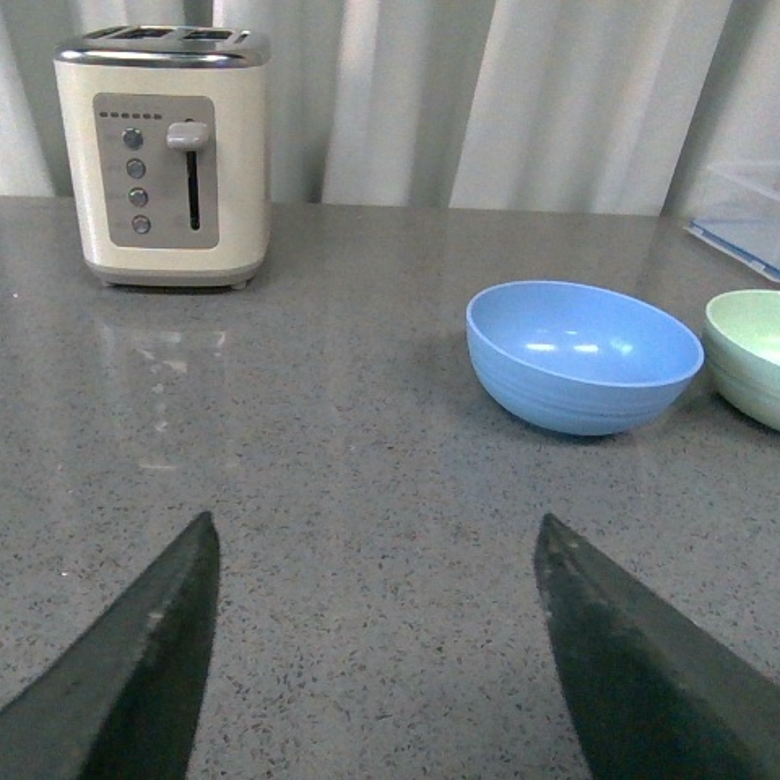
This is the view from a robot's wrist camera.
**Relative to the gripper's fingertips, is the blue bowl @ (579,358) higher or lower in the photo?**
higher

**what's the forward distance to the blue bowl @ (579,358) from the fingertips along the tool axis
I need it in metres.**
0.303 m

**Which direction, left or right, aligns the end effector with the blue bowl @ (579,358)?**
right

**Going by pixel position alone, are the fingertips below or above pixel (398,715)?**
above

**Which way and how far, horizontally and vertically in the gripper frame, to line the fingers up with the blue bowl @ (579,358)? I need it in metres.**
right 0.168 m, then down 0.119 m

